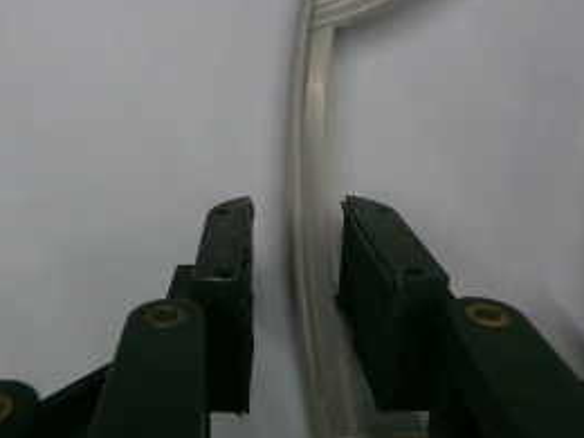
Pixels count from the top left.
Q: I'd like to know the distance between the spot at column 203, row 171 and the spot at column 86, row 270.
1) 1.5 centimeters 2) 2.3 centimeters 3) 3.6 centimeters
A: 3) 3.6 centimeters
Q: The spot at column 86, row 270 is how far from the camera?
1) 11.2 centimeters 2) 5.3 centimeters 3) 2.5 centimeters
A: 1) 11.2 centimeters
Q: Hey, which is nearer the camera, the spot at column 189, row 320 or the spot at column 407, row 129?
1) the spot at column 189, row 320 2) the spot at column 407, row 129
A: 1) the spot at column 189, row 320
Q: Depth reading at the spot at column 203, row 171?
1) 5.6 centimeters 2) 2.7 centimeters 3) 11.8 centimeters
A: 3) 11.8 centimeters
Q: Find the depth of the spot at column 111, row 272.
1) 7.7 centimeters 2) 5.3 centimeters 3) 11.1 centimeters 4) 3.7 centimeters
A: 3) 11.1 centimeters
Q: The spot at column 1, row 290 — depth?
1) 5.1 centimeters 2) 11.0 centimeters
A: 2) 11.0 centimeters
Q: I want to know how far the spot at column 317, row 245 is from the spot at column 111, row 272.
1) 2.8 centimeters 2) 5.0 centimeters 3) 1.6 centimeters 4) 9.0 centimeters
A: 2) 5.0 centimeters
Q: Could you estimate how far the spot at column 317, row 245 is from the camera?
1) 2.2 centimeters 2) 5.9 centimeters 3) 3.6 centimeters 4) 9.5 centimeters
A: 4) 9.5 centimeters
